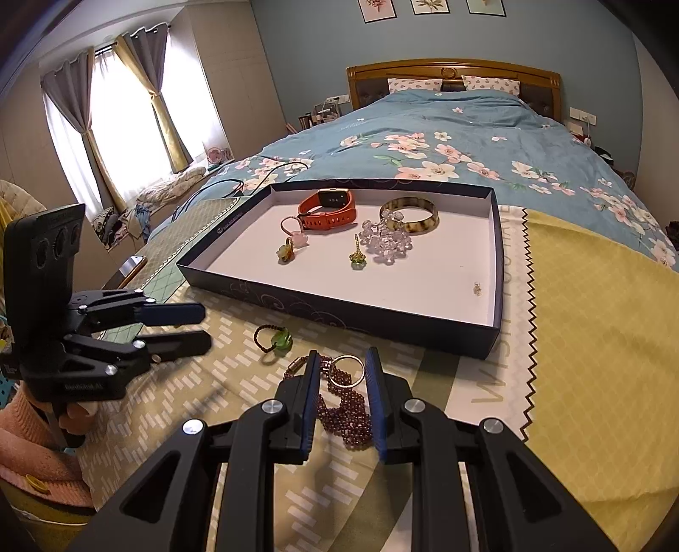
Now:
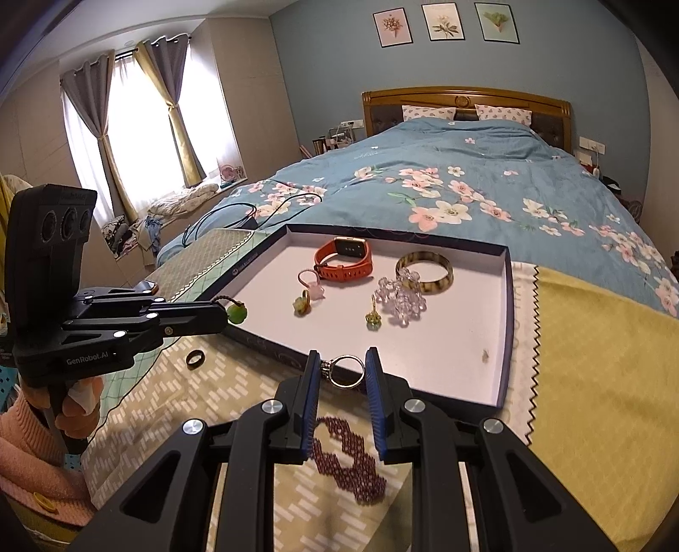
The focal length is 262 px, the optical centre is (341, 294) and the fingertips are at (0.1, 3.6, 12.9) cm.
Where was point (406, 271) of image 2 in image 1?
[390, 212]
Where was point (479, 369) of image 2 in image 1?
[471, 300]
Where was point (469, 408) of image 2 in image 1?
[464, 329]
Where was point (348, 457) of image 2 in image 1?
[335, 396]
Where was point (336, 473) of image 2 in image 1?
[322, 414]
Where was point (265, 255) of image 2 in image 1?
[249, 214]
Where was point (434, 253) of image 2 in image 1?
[418, 198]
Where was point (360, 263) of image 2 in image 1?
[343, 209]
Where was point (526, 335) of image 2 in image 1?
[519, 271]
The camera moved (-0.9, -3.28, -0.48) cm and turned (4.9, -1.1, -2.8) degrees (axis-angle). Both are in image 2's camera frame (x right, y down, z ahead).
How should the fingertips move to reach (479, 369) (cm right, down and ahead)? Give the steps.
In image 1: (471, 300)
Lens distortion: too large to triangulate
Depth ~ 17.4 cm
Right of the camera ~ 10.6 cm
Down from the camera ~ 5.7 cm
Offset = (right, down, depth) - fingertips = (10.6, 5.7, 17.4) - (0.1, 3.6, 12.9) = (10.5, 2.1, 4.5) cm
Between the fingers? no
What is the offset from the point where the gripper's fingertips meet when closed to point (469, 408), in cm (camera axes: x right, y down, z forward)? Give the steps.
In image 1: (464, 329)
Lens distortion: too large to triangulate
Depth ~ 13.1 cm
Right of the camera ~ 7.7 cm
Down from the camera ~ 6.8 cm
Offset = (right, down, depth) - fingertips = (7.7, 6.8, 13.1) - (0.1, 3.6, 12.9) = (7.6, 3.2, 0.2) cm
Between the fingers? no
